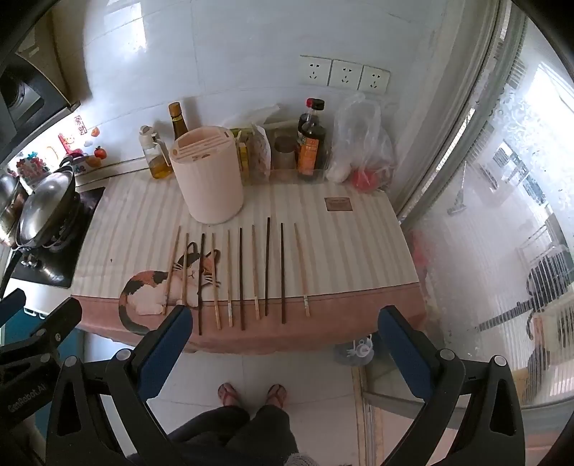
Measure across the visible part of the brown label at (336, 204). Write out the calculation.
True span ~ 7.4 cm
Edges: (325, 204), (351, 204)
Apparent span = 351 - 325 = 26 px
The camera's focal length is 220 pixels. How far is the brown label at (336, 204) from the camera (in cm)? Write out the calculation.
Depth = focal length * true span / apparent span = 220 * 7.4 / 26 = 62.6 cm
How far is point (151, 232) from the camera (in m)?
0.52
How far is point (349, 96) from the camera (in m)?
0.51
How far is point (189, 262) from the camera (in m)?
0.48
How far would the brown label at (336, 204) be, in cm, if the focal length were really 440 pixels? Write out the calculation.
Depth = focal length * true span / apparent span = 440 * 7.4 / 26 = 125.2 cm
